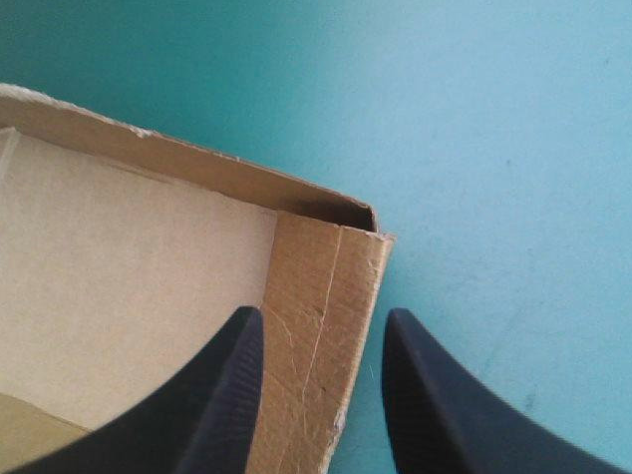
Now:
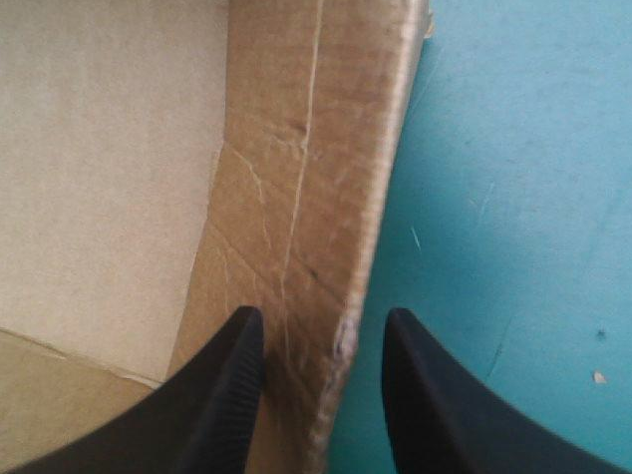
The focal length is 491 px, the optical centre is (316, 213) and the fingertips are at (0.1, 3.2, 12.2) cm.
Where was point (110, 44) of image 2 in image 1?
[182, 224]
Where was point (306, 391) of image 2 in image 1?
[317, 448]
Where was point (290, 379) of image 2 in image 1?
[307, 444]
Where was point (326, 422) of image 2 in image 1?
[327, 461]
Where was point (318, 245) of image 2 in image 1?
[327, 374]
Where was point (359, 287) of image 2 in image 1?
[347, 396]
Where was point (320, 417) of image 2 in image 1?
[324, 459]
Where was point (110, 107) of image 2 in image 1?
[175, 265]
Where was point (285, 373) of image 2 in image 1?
[303, 441]
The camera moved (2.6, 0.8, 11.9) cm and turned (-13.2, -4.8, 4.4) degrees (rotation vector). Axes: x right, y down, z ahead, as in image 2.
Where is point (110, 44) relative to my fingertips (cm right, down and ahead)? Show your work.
Same point in image 1: (182, 224)
Lens distortion: small
Without the rotation = (182, 224) rotated by (13.2, 4.8, -4.4) degrees = (220, 119)
Disparity in x = 220 − 110 = 110 px
Pixels from centre = 220 − 316 = -96 px
Depth = (focal length × move right − pixels from centre × move ahead) ÷ disparity = (491 × 2.6 − (-96) × 11.9) ÷ 110 = (1276.6 − (-1142.4)) ÷ 110 = 2419 ÷ 110 = 22.0 cm
Right of the camera = (x − centre x) × depth ÷ focal length = (110 − 316) × 22.0 ÷ 491 = -9.2 cm
Down from the camera = (y − centre y) × depth ÷ focal length = (44 − 213) × 22.0 ÷ 491 = -7.6 cm
Offset = (right, down, depth) − fingertips = (-9.2, -7.6, 22.0) − (0.1, 3.2, 12.2) = (-9.3, -10.8, 9.8) cm
Between the fingers? no
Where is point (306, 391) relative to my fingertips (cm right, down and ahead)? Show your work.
Same point in image 1: (317, 448)
Lens distortion: small
Without the rotation = (317, 448) rotated by (13.2, 4.8, -4.4) degrees = (369, 319)
Disparity in y = 319 − 391 = -72 px
Pixels from centre = 319 − 213 = 106 px
Depth = (focal length × move down − pixels from centre × move ahead) ÷ disparity = (491 × 0.8 − 106 × 11.9) ÷ (-72) = (392.8 − 1261.4) ÷ (-72) = -868.6 ÷ (-72) = 12.1 cm
Right of the camera = (x − centre x) × depth ÷ focal length = (306 − 316) × 12.1 ÷ 491 = -0.2 cm
Down from the camera = (y − centre y) × depth ÷ focal length = (391 − 213) × 12.1 ÷ 491 = 4.4 cm
Offset = (right, down, depth) − fingertips = (-0.2, 4.4, 12.1) − (0.1, 3.2, 12.2) = (-0.3, 1.2, -0.1) cm
Between the fingers? yes
